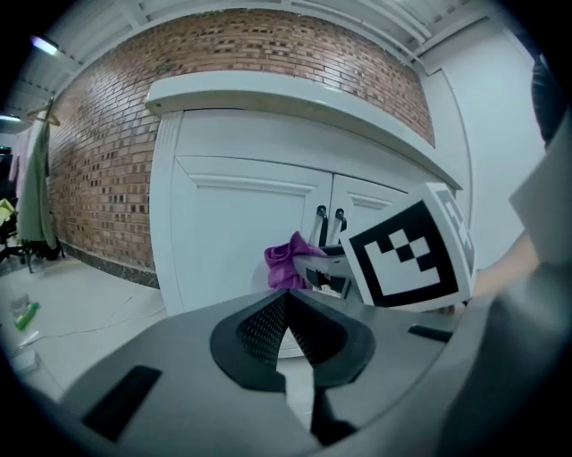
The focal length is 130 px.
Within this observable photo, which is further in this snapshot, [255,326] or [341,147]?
[341,147]

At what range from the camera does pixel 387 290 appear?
0.211 ft

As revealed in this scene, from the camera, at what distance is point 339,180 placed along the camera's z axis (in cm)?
23.8

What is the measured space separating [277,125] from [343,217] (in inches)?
7.88

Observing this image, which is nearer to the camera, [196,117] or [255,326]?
[255,326]

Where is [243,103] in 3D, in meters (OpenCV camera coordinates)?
(-0.069, -0.196, 0.169)

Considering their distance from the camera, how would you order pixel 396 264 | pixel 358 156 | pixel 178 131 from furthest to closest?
pixel 358 156, pixel 178 131, pixel 396 264

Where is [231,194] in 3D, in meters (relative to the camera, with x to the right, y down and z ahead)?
(-0.092, -0.051, 0.213)

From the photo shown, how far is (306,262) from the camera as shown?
0.526 ft

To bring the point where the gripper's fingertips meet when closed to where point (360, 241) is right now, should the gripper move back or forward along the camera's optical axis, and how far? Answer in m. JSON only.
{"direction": "back", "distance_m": 0.031}

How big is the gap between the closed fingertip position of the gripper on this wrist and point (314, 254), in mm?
78

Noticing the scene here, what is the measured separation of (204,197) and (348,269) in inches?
9.08

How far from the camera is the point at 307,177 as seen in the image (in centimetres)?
22.8

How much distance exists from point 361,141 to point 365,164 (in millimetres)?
50

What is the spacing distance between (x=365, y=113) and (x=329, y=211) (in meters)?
0.193

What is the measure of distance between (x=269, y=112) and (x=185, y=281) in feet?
1.160

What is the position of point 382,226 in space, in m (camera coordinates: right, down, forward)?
(0.056, 0.001, 0.068)

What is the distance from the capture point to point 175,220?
0.200 m

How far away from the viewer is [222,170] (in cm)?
20.2

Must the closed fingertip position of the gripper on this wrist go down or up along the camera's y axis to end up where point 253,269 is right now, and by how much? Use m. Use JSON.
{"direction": "down", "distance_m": 0.031}

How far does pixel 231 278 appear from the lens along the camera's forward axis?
0.778 ft

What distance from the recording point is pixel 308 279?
0.156m

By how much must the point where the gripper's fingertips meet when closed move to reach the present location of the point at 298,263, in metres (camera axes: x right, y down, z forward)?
(0.009, 0.000, 0.069)

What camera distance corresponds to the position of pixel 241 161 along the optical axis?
20.4cm

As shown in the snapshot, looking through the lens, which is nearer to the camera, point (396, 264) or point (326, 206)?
point (396, 264)

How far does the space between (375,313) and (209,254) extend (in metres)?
0.250

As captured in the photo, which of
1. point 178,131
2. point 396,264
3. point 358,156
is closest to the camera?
point 396,264
